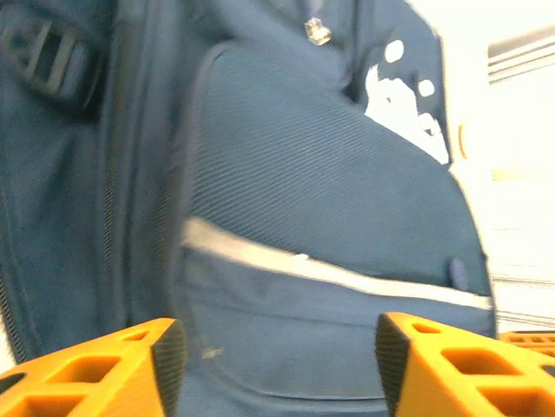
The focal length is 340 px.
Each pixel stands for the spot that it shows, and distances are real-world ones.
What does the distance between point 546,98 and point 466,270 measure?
662 mm

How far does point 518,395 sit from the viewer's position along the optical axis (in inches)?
2.28

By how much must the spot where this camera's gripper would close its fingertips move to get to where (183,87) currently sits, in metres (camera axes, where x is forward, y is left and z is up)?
(0.064, 0.044, 0.091)

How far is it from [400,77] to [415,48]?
0.037 meters

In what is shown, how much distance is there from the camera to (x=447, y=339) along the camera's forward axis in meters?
0.073

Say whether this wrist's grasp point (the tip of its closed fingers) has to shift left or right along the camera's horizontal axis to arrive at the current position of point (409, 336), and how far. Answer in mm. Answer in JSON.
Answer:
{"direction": "right", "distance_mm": 28}

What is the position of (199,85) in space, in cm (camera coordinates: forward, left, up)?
(14.4, 3.2, 5.2)

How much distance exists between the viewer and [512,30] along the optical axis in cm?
70.3

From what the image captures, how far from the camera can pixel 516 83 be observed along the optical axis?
0.733 m

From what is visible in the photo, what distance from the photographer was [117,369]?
65mm

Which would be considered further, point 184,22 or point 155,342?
point 184,22

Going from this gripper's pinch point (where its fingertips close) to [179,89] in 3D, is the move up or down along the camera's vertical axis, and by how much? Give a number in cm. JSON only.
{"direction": "up", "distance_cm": 8.9}

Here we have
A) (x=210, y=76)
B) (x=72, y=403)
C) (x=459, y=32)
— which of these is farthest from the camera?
(x=459, y=32)

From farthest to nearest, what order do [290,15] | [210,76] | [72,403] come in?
[290,15], [210,76], [72,403]

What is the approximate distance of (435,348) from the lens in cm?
6.9

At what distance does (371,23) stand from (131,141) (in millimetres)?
209

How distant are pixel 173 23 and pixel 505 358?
0.172 metres

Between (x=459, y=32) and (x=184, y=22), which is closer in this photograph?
(x=184, y=22)

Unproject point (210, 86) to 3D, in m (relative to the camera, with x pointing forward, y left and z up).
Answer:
(0.146, 0.028, 0.053)

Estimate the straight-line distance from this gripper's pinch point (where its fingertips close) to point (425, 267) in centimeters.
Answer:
17.5

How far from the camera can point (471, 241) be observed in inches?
10.57

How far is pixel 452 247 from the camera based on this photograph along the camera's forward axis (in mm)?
256

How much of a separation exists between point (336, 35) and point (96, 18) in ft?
0.505

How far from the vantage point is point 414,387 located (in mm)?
70

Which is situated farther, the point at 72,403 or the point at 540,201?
the point at 540,201

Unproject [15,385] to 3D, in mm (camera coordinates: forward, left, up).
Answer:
(61, 47, -32)

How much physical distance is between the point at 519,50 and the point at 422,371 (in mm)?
902
